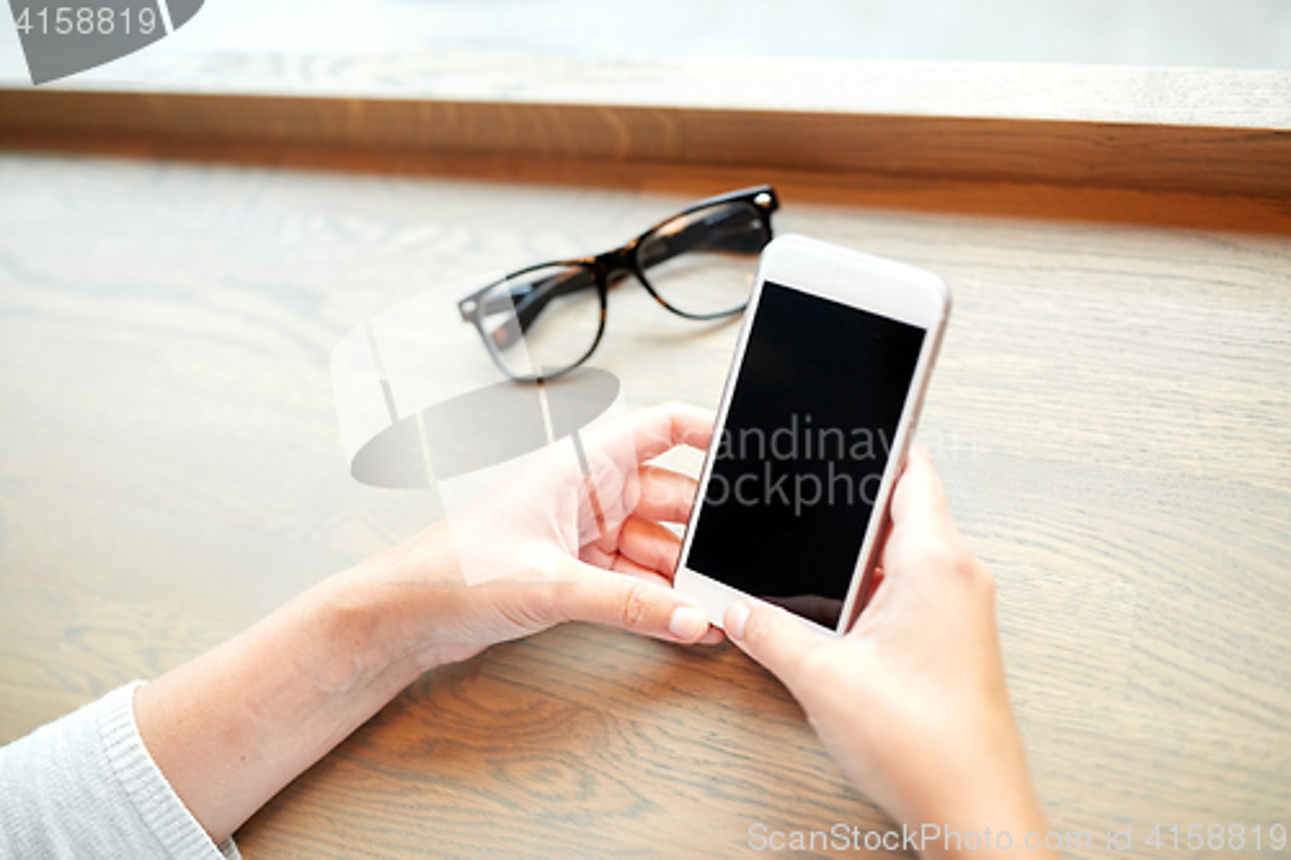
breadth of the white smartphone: 6.0 centimeters
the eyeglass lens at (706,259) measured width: 5.3 centimeters
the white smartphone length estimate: 12.5 centimeters
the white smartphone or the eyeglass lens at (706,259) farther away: The eyeglass lens
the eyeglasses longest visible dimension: 13.3 centimeters
